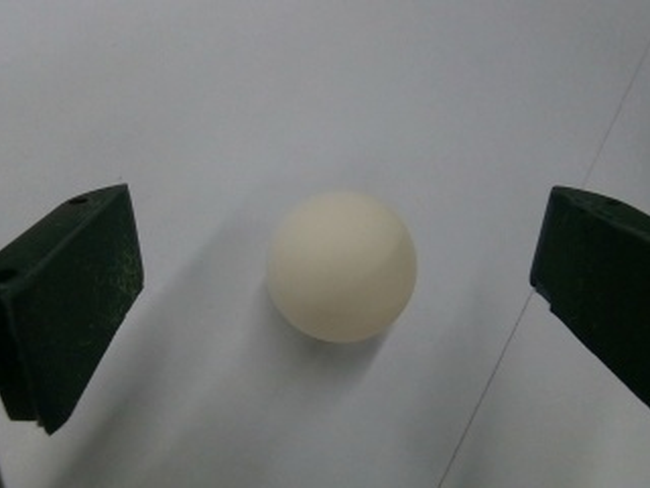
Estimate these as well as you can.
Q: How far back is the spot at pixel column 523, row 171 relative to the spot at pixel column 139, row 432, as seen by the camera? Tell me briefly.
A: Roughly 65 mm.
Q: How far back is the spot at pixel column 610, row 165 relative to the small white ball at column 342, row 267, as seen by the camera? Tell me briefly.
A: Roughly 88 mm.
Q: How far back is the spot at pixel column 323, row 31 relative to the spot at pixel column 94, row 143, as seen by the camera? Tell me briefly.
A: Roughly 41 mm.
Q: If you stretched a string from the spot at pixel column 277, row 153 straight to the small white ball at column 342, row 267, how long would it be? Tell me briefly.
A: The distance is about 64 mm.
